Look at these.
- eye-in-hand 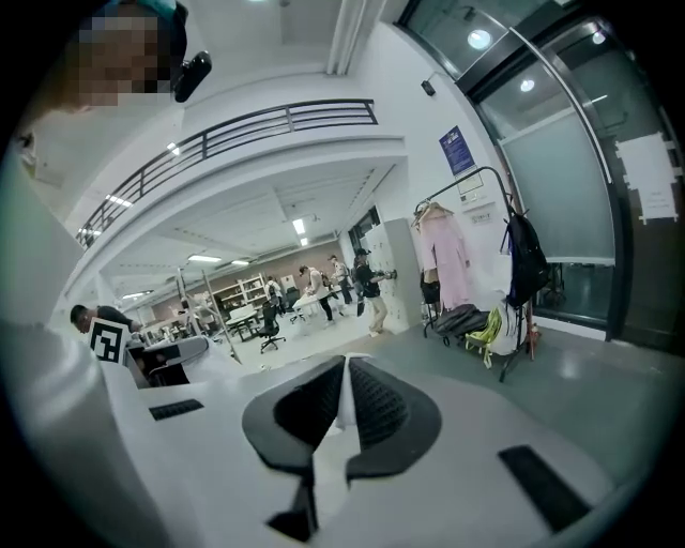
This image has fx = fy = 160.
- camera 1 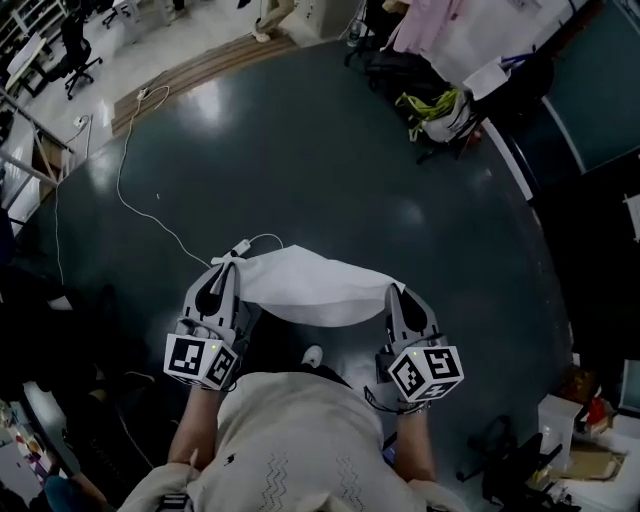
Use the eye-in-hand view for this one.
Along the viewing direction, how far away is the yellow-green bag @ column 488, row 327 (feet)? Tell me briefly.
Close to 3.3 ft.
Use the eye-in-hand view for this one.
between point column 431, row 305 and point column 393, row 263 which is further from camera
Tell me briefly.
Farther: point column 393, row 263
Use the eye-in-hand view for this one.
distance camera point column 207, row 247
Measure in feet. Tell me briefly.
Depth: 10.2 ft.
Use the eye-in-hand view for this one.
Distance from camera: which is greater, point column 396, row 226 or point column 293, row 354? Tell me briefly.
It would be point column 293, row 354.
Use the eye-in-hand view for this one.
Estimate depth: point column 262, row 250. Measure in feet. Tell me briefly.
16.0 ft.
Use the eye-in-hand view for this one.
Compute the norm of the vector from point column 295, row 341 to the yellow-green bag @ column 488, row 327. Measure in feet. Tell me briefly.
Close to 11.8 ft.
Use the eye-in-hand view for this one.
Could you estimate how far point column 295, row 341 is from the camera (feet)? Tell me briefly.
Roughly 11.6 ft from the viewpoint.
